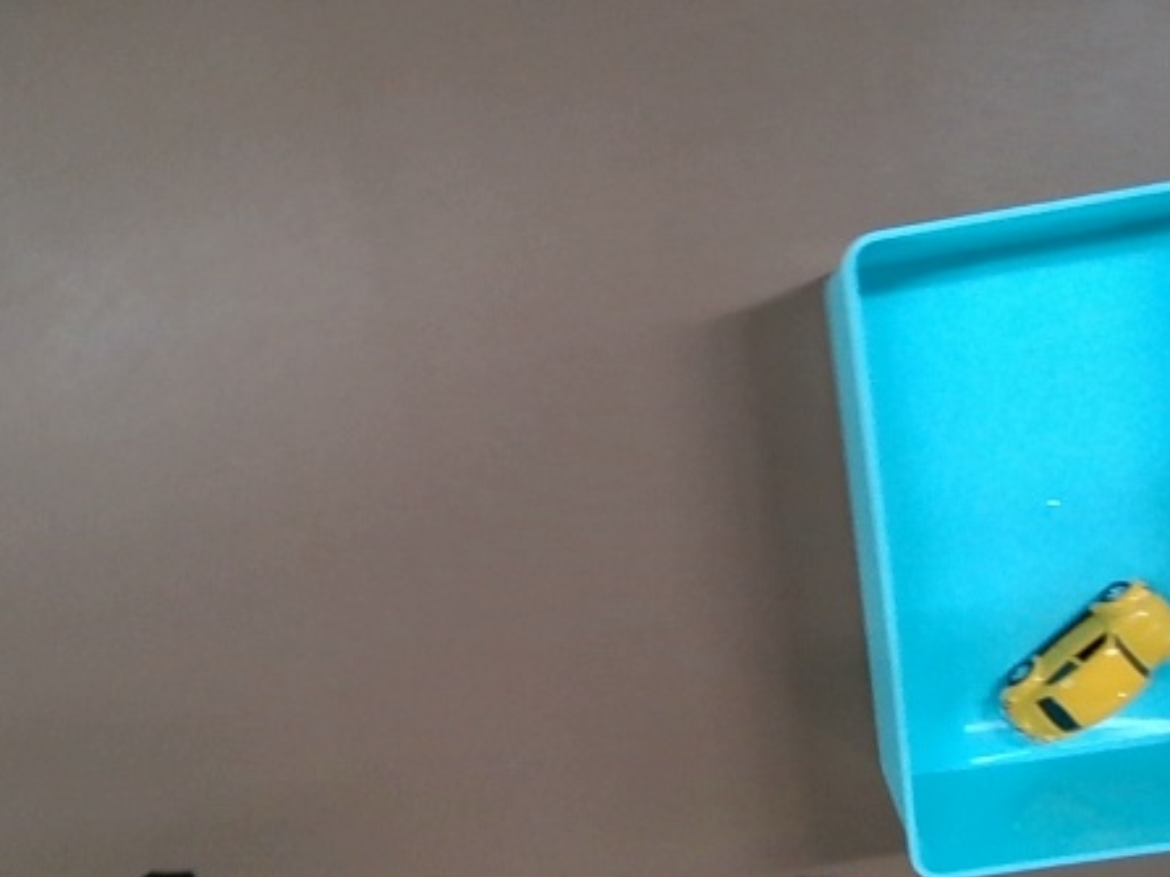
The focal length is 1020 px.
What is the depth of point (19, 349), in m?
0.578
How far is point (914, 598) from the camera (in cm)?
58.4
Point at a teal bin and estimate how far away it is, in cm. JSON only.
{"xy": [1134, 383], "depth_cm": 55.5}
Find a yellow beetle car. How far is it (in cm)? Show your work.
Position in the image: (1095, 666)
Edges: (1020, 728), (1167, 602)
Size in pixels = √((1167 − 1020)² + (728 − 602)²) = 194 px
Actual size ≈ 10.6 cm
Distance = focal length × actual size / size in pixels = 1020 × 10.6 / 194 = 55.7 cm
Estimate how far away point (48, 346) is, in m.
0.576
